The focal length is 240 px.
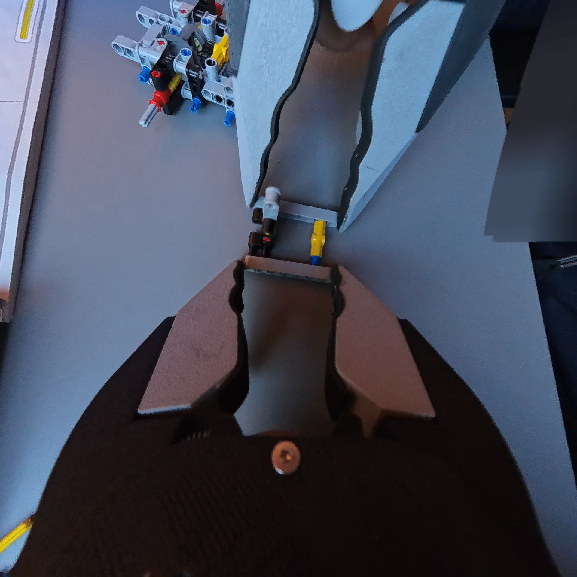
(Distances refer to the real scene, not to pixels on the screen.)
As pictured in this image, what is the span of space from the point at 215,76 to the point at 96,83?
0.089 meters

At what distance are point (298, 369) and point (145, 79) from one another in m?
0.208

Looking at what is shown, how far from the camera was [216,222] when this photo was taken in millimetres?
158

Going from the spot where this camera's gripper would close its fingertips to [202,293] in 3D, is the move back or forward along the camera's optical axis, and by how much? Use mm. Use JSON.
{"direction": "back", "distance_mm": 48}

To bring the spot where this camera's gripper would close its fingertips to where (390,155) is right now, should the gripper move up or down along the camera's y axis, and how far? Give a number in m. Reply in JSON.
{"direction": "up", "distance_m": 0.052}

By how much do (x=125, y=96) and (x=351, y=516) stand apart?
0.821ft

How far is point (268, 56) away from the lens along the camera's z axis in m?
0.101

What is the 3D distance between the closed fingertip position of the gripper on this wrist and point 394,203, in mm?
93

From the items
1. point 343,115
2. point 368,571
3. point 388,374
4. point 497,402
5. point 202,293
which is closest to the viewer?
point 368,571

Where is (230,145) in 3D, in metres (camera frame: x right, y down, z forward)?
(-0.041, -0.101, 0.171)

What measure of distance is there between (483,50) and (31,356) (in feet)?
1.349

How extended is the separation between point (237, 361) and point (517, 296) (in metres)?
0.199

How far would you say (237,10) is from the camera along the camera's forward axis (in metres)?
0.093

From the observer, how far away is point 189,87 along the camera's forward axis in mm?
164

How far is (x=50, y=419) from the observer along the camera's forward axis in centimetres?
12.6

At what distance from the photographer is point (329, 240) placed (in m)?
0.164

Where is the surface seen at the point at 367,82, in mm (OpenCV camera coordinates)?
(36, -93, 109)

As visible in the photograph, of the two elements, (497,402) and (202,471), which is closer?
(202,471)

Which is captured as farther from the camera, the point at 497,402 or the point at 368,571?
the point at 497,402

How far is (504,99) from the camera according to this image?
245mm

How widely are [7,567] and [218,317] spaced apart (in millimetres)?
158

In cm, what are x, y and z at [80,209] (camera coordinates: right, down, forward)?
(-12.9, -4.9, 15.1)

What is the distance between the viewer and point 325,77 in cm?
19.2

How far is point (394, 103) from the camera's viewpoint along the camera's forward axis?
108mm

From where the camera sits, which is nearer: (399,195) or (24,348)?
(24,348)

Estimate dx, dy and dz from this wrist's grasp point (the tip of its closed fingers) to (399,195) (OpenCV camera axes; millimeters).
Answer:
(81, -53, 24)

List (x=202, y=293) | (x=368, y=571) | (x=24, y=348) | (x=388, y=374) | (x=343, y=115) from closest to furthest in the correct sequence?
1. (x=368, y=571)
2. (x=388, y=374)
3. (x=202, y=293)
4. (x=24, y=348)
5. (x=343, y=115)
